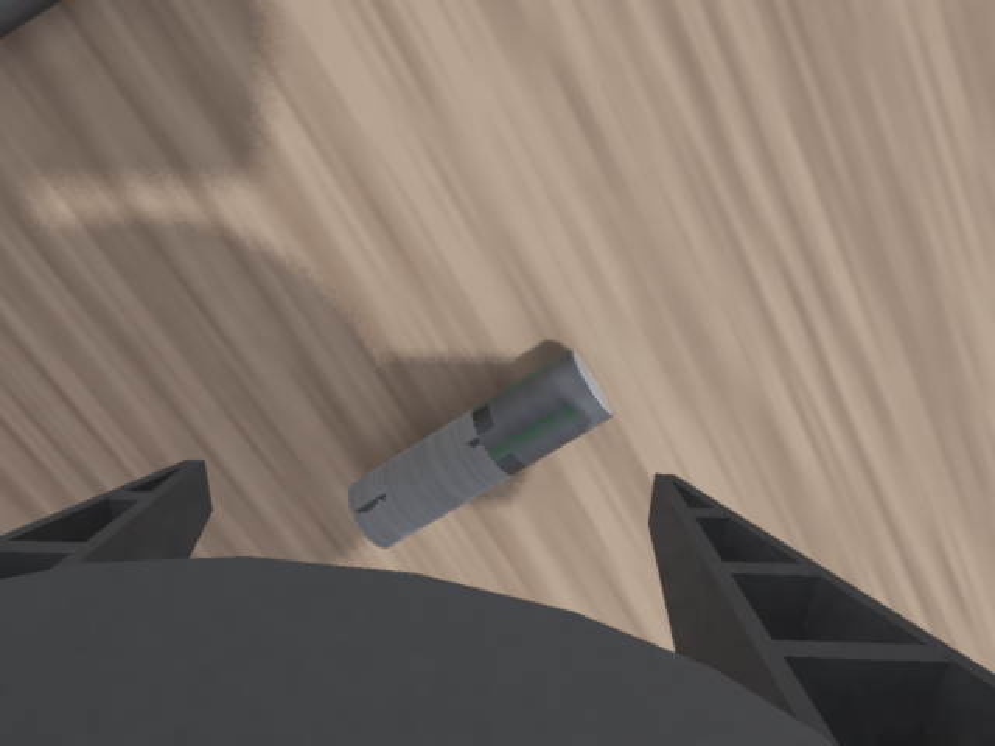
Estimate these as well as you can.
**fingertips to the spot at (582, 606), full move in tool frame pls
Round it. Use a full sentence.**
The move that takes the tool tip to the spot at (582, 606), in its own frame, is 3 centimetres right, 5 centimetres down and 3 centimetres forward.

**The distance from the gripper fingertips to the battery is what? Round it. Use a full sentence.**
The separation between the fingertips and the battery measures 2 centimetres.

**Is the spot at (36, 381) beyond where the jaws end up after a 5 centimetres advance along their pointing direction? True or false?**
false

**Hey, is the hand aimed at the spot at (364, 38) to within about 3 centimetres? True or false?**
false

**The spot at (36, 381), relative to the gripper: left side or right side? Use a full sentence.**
With the gripper as reference, the spot at (36, 381) sits to the left.

